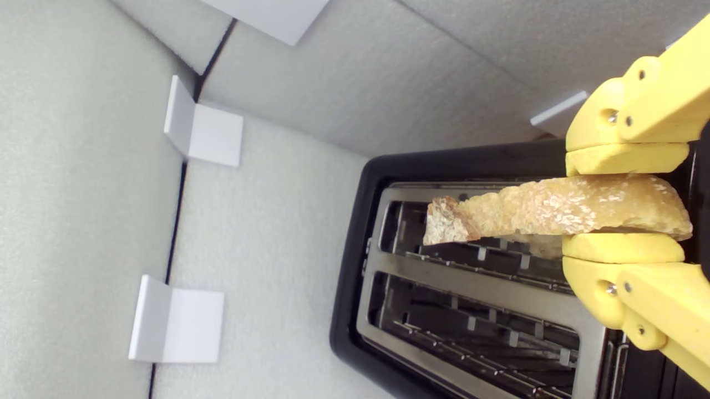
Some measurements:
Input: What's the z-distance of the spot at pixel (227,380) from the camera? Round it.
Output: 0.45 meters.
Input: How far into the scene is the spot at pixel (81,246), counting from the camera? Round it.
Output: 0.33 meters.
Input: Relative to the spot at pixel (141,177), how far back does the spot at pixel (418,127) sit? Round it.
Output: 0.16 meters.
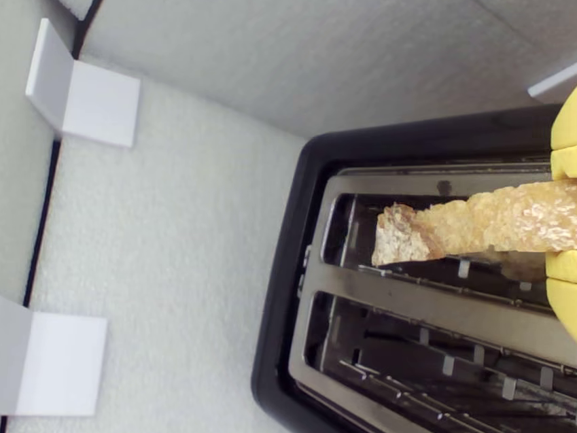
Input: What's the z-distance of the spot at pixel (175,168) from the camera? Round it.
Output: 0.50 meters.
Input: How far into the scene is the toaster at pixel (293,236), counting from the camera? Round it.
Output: 0.47 meters.
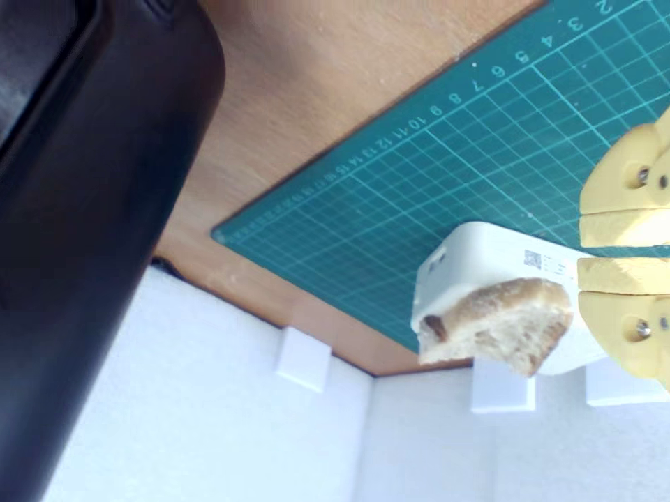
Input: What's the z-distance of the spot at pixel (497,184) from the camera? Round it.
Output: 0.36 meters.
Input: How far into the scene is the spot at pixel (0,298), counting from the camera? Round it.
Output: 0.17 meters.
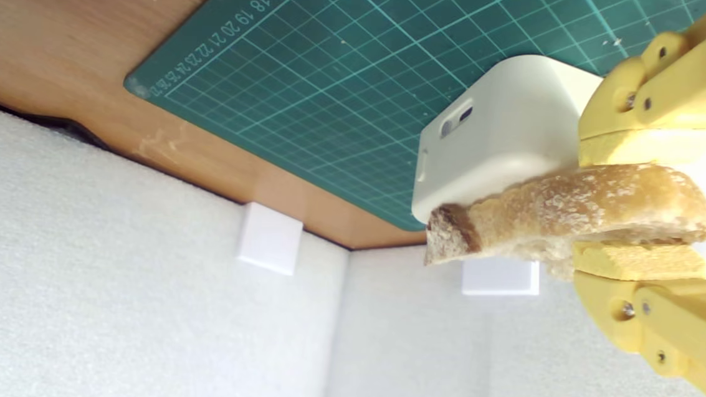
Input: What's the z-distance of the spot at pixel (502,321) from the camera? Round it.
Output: 0.44 meters.
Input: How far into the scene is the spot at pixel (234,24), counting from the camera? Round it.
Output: 0.24 meters.
